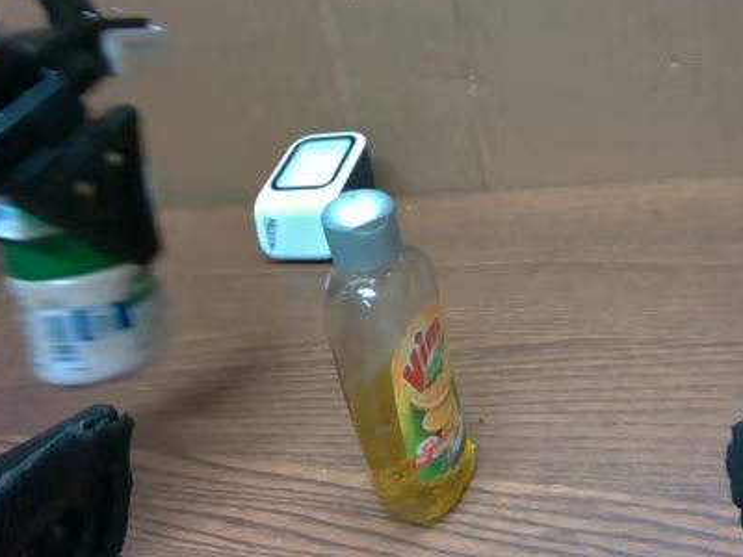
Estimate depth: the bottle @ (x=385, y=331). Measure in inches. Number only.
Answer: 10.0
How far do the fingertips need to slide left or right to match up with the bottle @ (x=385, y=331)? Measure in inches. Number only. Positive means right.
Answer: -1.0
